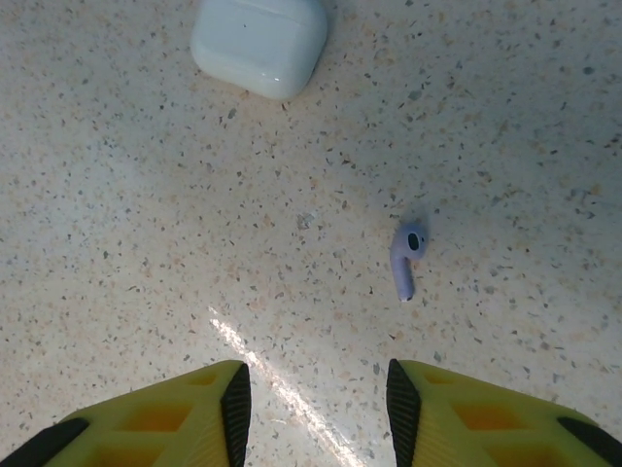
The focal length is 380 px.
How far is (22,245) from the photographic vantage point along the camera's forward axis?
0.744 ft

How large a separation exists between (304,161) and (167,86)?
86mm

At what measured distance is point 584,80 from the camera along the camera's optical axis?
141 mm

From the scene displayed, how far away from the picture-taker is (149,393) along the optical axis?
7.1cm

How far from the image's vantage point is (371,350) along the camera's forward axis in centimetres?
16.7

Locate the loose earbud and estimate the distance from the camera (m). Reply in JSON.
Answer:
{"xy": [406, 261], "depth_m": 0.158}

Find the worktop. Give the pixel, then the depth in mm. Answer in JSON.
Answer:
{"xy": [146, 243], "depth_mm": 200}

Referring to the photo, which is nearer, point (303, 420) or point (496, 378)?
point (496, 378)

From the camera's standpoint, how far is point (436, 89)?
0.513ft

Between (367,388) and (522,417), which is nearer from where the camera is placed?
(522,417)

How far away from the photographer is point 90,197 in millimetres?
211

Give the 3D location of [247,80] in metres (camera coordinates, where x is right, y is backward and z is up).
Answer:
(-0.028, -0.165, 0.068)

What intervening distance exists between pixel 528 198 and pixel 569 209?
15 mm

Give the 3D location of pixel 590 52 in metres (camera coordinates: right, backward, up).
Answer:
(0.103, -0.140, 0.069)

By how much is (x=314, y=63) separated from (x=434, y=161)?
6.7cm

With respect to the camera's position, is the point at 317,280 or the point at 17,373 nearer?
the point at 317,280

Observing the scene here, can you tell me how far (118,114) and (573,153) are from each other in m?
0.216

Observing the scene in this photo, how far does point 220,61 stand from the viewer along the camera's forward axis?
16.6 cm

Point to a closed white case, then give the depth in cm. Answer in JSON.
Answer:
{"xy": [260, 39], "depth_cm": 15.7}

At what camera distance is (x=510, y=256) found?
150 mm
